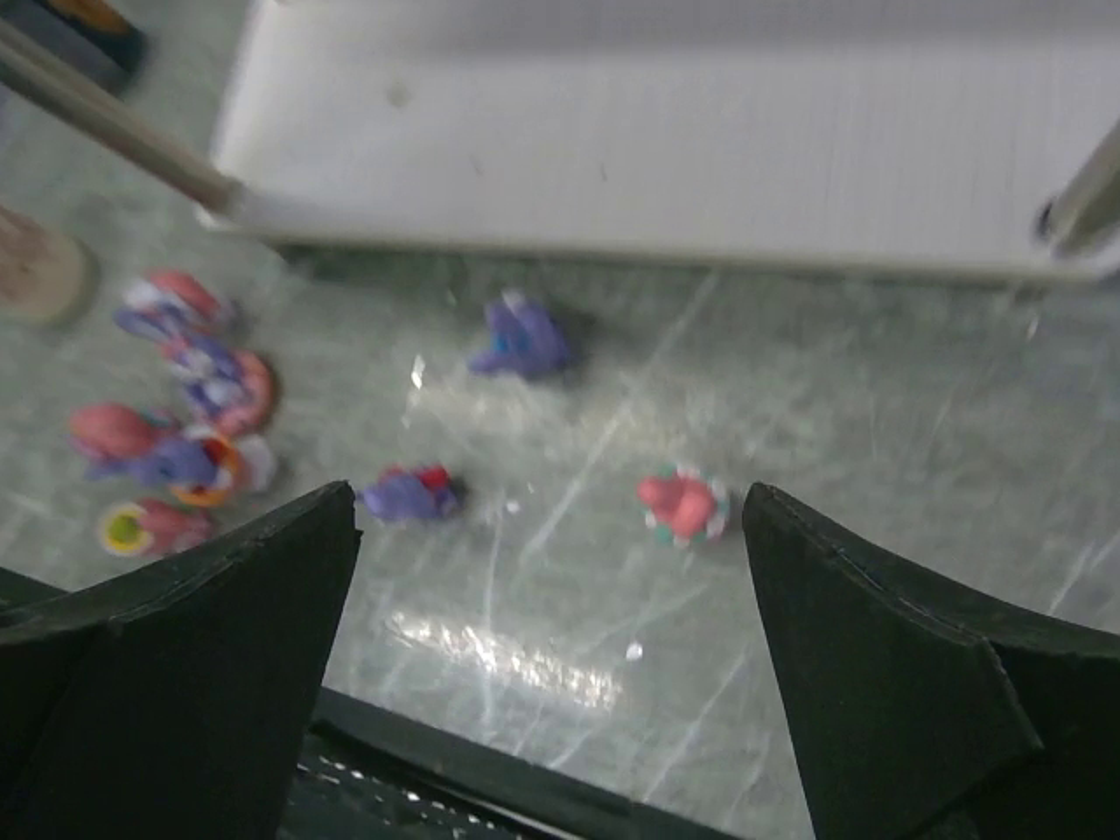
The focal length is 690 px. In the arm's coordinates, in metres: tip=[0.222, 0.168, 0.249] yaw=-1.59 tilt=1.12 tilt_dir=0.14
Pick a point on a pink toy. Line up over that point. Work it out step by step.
Pink toy: pixel (111, 433)
Where the gripper would land: (691, 537)
Gap right in the picture ≈ -0.375 m
Gap up in the picture ≈ 0.072 m
Picture right, in the arm's axes = (cos(yaw), sin(yaw)) = (cos(-1.59), sin(-1.59)) = (-0.019, -1.000)
Picture up, in the arm's axes = (-sin(yaw), cos(yaw)) = (1.000, -0.019)
Move = gap right × picture right + gap up × picture up = -0.375 × (-0.019, -1.000) + 0.072 × (1.000, -0.019) = (0.079, 0.374) m
Goal = tip + move = (0.222, 0.168) + (0.079, 0.374) = (0.301, 0.542) m
Length of the move = √(0.079² + 0.374²) = 0.382 m
Lined up before moving (within 0.02 m)? 0.382 ≥ 0.02, so no
